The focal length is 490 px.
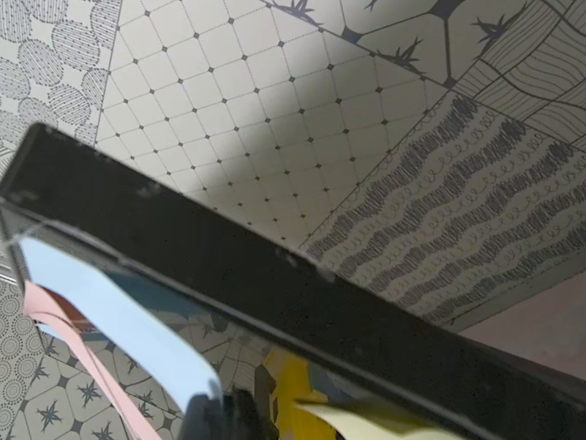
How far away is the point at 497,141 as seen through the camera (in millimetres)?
554

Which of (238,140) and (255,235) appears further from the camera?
(238,140)

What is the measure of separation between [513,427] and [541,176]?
542 millimetres

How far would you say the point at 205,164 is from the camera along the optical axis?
0.659 meters

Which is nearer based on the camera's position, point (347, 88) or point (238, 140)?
point (347, 88)

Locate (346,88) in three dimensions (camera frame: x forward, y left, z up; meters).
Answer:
(0.526, -0.055, 0.132)

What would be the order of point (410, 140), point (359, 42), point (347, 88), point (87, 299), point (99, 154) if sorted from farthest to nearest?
point (410, 140) → point (347, 88) → point (359, 42) → point (87, 299) → point (99, 154)

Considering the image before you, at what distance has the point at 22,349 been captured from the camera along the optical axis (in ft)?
3.203

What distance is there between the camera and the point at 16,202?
7.3 centimetres

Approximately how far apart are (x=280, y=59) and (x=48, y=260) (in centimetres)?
44.5

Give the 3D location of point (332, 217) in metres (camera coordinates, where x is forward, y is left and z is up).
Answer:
(0.708, -0.050, 0.008)

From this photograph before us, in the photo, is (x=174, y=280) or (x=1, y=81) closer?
(x=174, y=280)

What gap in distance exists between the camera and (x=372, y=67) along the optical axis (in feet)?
1.635

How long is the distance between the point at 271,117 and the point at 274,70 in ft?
0.215

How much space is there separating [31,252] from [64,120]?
61.2 centimetres

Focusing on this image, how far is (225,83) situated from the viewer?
53.9cm

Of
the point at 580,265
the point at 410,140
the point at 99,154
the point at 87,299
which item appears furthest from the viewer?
the point at 580,265

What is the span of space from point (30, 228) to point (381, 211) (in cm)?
62.0

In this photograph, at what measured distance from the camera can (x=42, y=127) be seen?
78 millimetres

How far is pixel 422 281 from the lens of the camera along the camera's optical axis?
0.795 meters

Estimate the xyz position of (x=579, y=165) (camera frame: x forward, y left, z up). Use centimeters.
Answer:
(56.7, -29.3, 5.8)

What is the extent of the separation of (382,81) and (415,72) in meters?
0.033

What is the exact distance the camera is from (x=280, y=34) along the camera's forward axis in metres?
0.481
